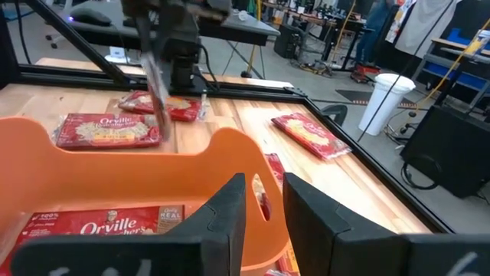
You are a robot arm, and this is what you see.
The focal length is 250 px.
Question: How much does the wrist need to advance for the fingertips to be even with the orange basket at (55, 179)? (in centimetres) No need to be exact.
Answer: 15 centimetres

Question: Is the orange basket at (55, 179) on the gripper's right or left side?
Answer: left

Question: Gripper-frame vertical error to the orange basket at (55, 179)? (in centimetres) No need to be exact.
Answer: down by 9 centimetres

